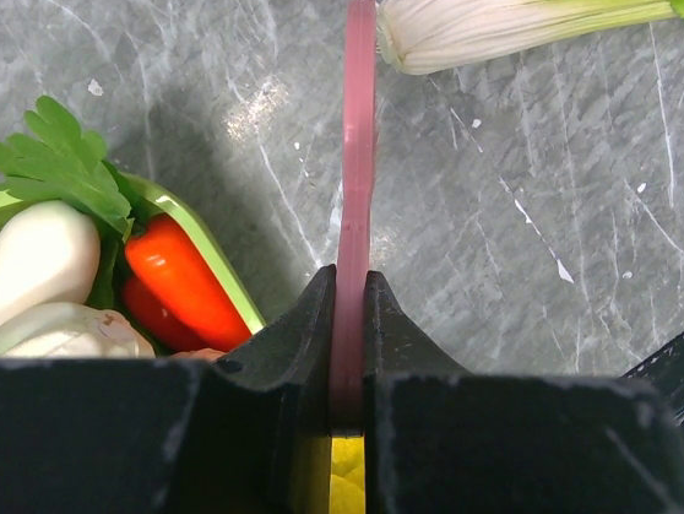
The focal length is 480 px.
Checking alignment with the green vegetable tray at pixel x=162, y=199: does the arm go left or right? left
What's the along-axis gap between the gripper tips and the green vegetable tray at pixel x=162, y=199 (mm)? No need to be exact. 90 mm
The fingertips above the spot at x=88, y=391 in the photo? yes
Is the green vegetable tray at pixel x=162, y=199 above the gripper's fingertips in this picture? yes
